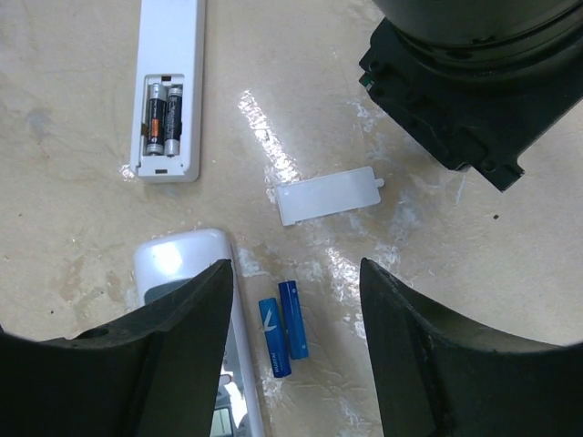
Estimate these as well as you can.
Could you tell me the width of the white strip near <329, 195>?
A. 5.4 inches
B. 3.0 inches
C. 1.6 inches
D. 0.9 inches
D. 0.9 inches
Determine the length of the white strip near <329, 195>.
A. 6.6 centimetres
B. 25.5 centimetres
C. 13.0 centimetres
A. 6.6 centimetres
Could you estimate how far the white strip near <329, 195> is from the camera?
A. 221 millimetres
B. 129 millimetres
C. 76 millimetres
A. 221 millimetres
